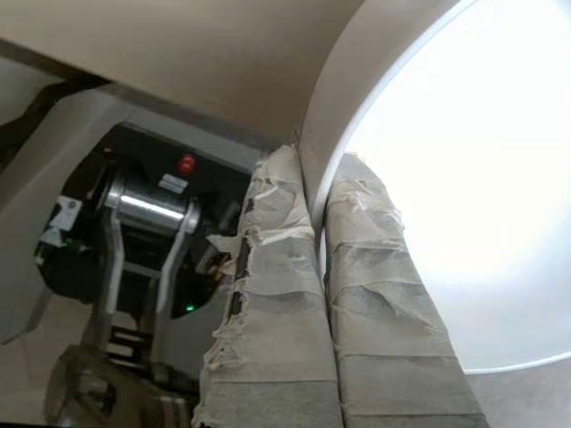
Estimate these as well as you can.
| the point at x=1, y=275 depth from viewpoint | 95.5 cm |
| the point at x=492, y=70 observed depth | 13.5 cm |
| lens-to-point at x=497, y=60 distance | 13.3 cm |
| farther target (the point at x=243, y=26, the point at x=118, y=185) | the point at x=118, y=185 |
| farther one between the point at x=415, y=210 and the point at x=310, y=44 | the point at x=310, y=44 |
